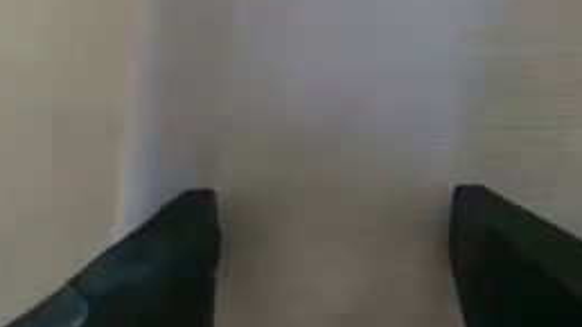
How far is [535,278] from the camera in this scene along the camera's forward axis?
0.081m

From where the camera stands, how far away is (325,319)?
10.8 cm

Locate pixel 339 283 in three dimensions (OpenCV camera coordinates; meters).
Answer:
(0.007, 0.017, 0.108)

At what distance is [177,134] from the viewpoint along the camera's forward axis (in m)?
0.107

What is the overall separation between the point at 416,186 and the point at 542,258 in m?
0.028

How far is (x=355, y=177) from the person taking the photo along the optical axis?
0.108 metres

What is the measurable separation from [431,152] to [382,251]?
1.6 cm

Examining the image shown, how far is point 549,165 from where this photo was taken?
108mm

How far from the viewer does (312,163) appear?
10.7 cm

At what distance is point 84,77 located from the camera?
10.6cm

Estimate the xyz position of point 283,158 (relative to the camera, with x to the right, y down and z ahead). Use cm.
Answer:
(-0.1, -0.1, 10.7)

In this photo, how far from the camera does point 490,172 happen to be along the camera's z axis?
108 millimetres

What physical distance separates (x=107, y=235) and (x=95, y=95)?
2.1 centimetres

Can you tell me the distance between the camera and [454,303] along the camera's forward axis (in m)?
0.109

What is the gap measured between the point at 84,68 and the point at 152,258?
0.039 metres

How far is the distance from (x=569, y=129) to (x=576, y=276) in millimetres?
36

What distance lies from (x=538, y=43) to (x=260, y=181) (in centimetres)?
4.6

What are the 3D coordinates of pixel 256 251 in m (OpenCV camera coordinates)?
(-0.005, 0.013, 0.108)
